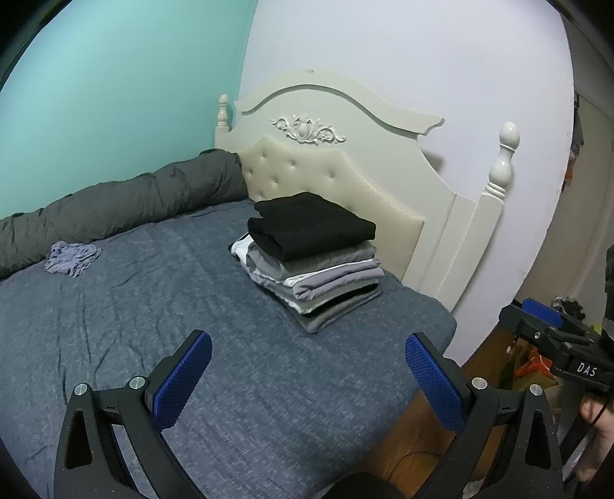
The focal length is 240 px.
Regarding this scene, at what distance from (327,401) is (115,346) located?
499mm

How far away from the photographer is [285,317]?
22.74 inches

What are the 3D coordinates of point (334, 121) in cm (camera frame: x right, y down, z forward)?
(10.0, -47.1, 70.9)

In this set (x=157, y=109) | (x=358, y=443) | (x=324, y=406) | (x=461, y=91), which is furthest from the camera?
(x=157, y=109)

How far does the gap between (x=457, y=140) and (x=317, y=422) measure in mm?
821

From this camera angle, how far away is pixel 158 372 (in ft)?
0.230

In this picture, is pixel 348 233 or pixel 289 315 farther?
pixel 289 315

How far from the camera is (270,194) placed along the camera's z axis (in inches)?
40.97

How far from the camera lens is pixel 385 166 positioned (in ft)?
2.150

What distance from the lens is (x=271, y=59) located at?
891 mm

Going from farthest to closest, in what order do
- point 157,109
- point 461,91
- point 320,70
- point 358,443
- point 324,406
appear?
point 157,109 > point 320,70 > point 461,91 > point 324,406 > point 358,443

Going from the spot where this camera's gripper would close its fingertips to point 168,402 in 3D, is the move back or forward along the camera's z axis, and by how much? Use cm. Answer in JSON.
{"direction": "back", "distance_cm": 6.7}

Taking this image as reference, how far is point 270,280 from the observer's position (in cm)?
54.5

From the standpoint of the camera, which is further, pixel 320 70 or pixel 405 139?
pixel 320 70

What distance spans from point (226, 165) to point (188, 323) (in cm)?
79.6

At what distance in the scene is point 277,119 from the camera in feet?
2.877

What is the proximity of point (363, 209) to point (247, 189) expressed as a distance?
26.00 inches

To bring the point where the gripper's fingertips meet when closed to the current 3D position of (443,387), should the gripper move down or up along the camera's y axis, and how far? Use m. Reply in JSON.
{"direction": "down", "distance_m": 0.018}

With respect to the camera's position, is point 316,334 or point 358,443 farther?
point 316,334

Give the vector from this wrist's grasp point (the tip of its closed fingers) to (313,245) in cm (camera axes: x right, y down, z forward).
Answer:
(1.6, -5.6, 32.6)

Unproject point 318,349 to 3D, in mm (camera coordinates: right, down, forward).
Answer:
(29, 212, 502)

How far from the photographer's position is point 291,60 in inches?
32.33

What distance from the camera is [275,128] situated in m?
0.902

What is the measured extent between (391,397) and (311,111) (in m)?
0.928

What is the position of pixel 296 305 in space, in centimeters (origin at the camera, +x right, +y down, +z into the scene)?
(-2.1, 10.5, 49.5)

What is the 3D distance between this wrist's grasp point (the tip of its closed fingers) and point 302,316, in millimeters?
429

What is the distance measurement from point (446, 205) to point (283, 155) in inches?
26.10
